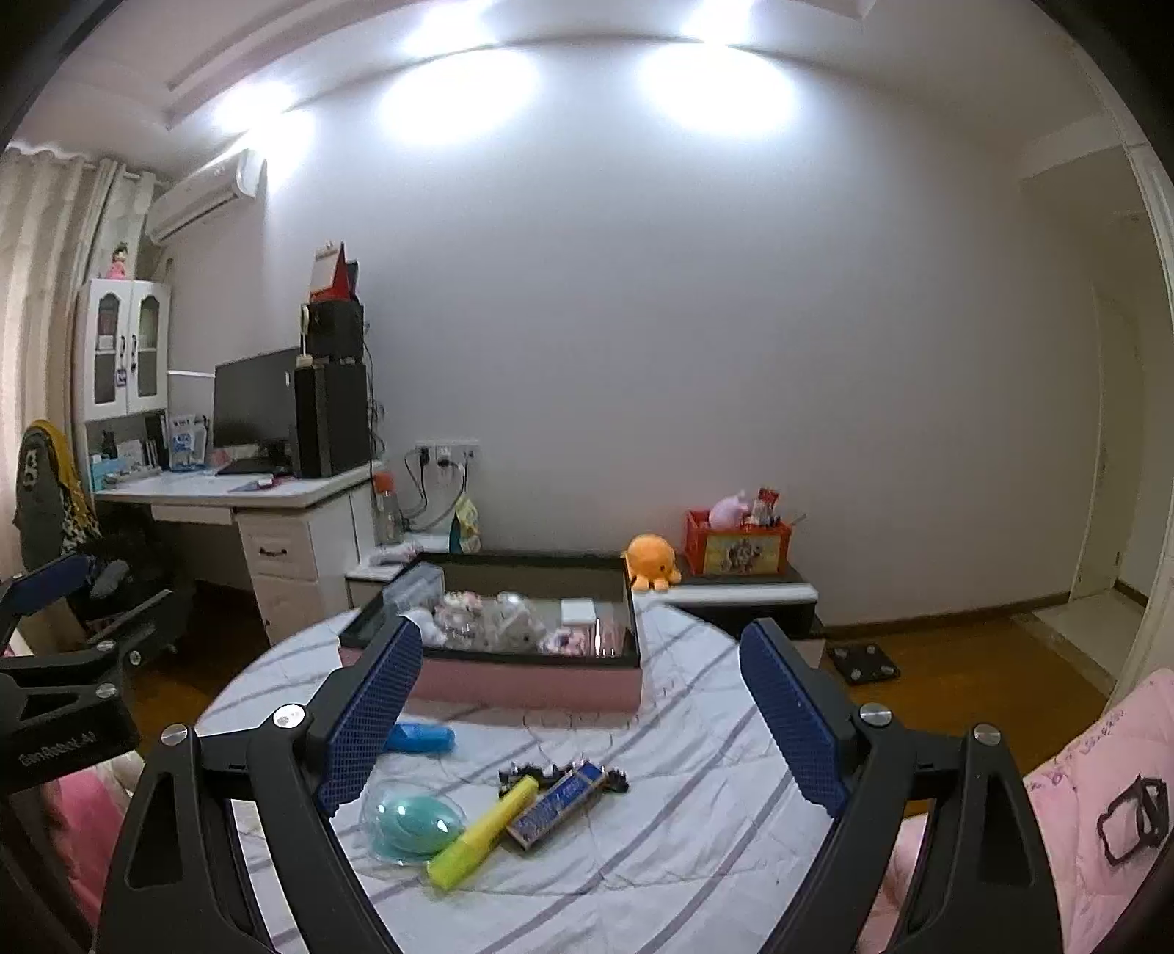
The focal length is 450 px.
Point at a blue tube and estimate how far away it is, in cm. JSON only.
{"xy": [419, 736], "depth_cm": 30.4}
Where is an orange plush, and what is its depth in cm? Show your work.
Pixel: (650, 562)
Endpoints: (643, 534), (658, 592)
Apparent size = √((658 - 643)² + (592 - 534)²) = 60 px
Actual size ≈ 17.8 cm
Depth = focal length × actual size / apparent size = 450 × 17.8 / 60 = 133.5 cm
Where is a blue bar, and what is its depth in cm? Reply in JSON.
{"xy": [558, 804], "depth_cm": 24.5}
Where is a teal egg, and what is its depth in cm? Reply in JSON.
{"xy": [412, 819], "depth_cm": 21.4}
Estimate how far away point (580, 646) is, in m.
0.423
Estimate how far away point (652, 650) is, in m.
0.454
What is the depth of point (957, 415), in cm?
138.1
